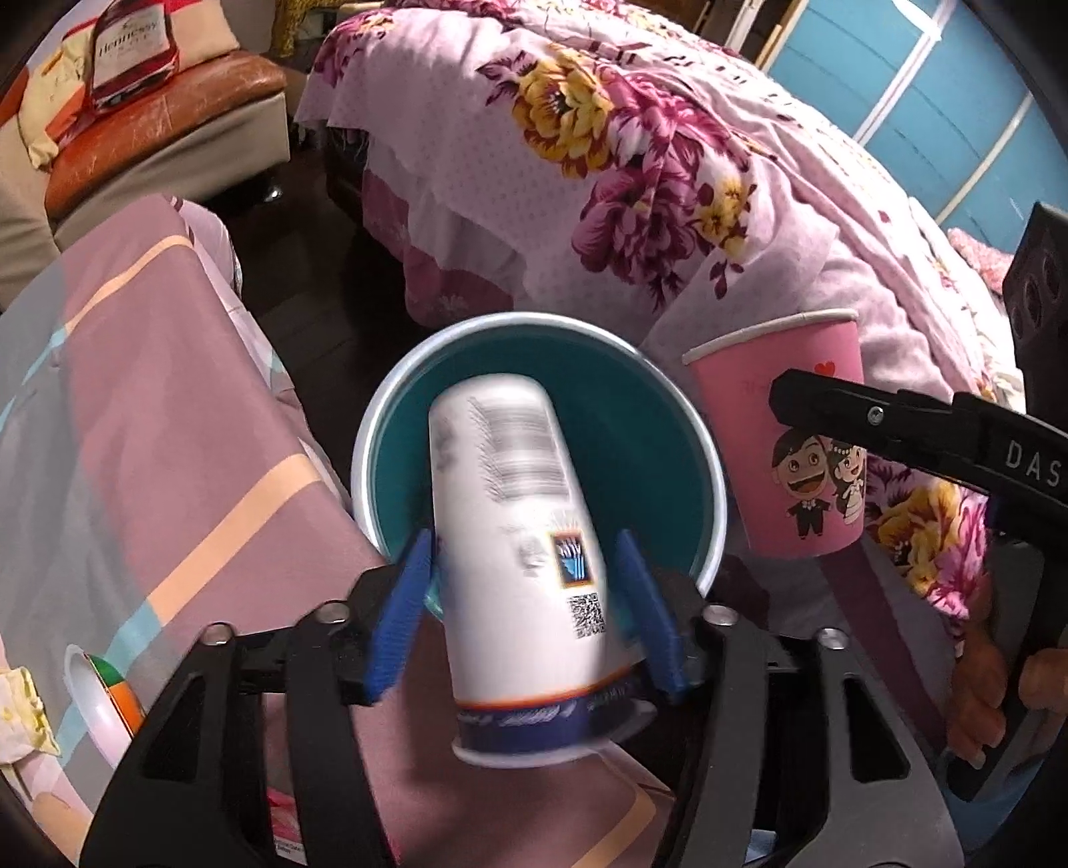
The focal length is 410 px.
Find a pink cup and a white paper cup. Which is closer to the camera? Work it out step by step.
Pink cup: at (795, 483), depth ≈ 12.1 cm
White paper cup: at (539, 658), depth ≈ 8.4 cm
Compare the depths: 8.4 < 12.1
Answer: white paper cup
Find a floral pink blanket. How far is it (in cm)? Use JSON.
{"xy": [576, 157], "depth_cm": 27.2}
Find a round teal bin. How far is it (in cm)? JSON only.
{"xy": [639, 444], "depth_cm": 32.6}
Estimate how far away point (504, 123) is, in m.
0.286
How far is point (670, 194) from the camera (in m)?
0.242
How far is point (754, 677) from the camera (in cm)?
5.4
